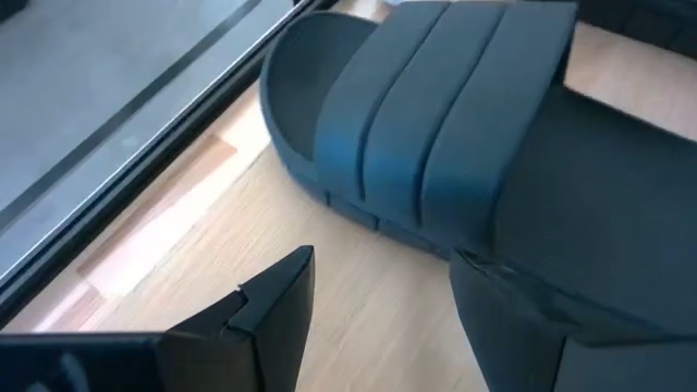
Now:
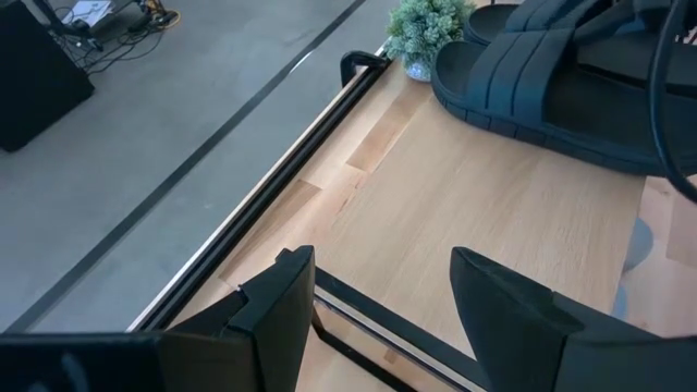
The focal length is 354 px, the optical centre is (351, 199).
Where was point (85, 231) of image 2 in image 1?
[18, 170]
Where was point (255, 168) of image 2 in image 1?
hidden
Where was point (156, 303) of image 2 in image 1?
out of view
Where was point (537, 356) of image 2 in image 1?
on the gripper
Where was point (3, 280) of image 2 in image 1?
out of view
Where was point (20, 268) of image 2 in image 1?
out of view
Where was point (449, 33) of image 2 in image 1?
out of view
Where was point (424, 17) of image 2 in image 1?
out of view
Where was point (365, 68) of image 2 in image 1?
out of view
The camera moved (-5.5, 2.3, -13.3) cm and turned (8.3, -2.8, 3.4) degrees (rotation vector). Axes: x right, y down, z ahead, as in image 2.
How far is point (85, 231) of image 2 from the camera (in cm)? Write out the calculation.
In image 1: (18, 170)
Lens distortion: small
With the camera's turn undone = (18, 170) rotated by (-8.3, 2.8, -3.4) degrees = (49, 240)
Disparity in x = 49 - 85 = -36 px
Pixels from centre = 49 - 351 = -302 px
Depth = (focal length · move right - pixels from centre · move ahead) / disparity = (354 · (-5.5) - (-302) · (-13.3)) / (-36) = (-1947 - 4016.6) / (-36) = -5963.6 / (-36) = 165.7 cm
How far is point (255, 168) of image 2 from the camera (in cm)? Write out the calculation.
In image 1: hidden, so can't triangulate
Estimated depth ≈ 173.4 cm
